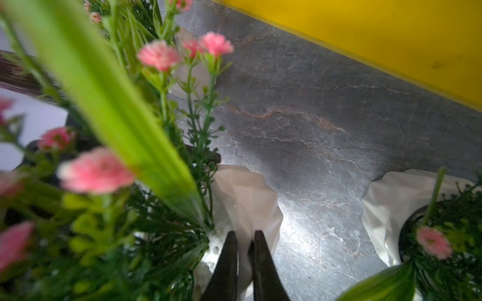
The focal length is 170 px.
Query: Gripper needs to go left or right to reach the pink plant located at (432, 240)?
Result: right
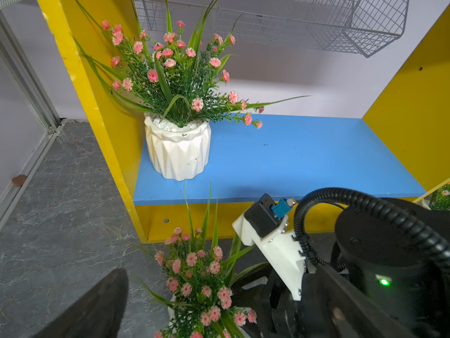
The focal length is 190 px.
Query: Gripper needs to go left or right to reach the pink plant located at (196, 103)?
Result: left
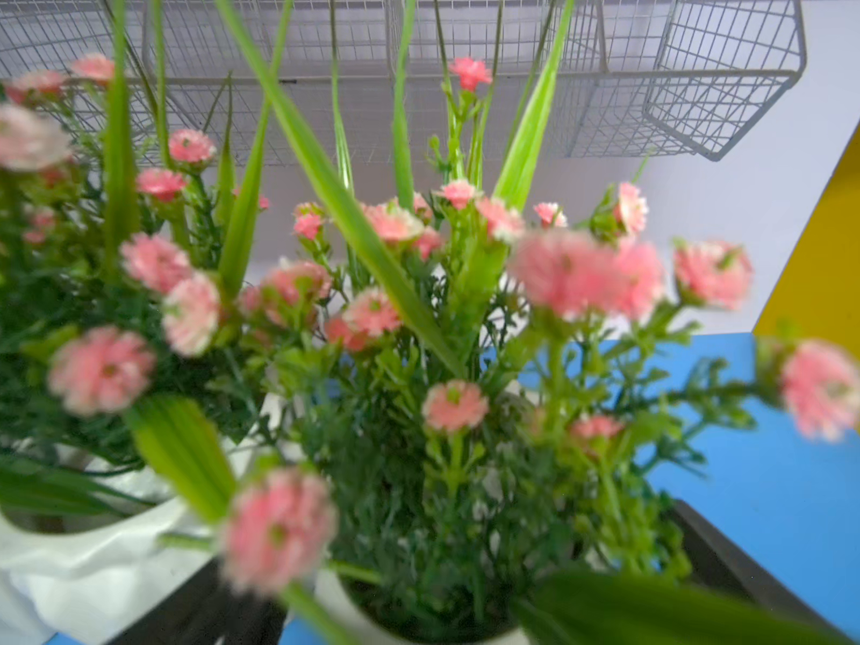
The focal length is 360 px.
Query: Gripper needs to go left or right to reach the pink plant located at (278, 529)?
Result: left
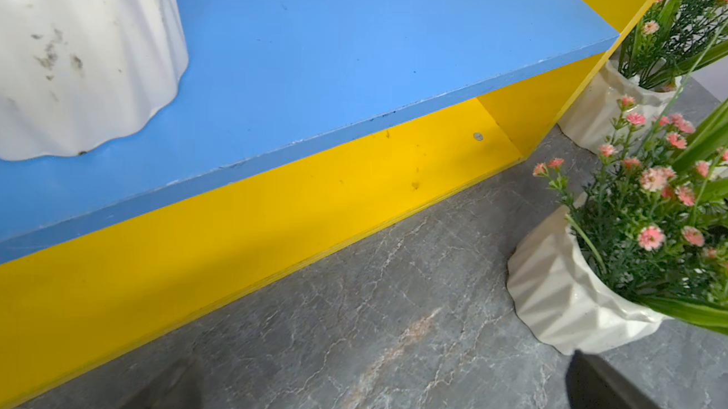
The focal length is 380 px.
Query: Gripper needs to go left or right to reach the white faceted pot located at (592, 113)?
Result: right
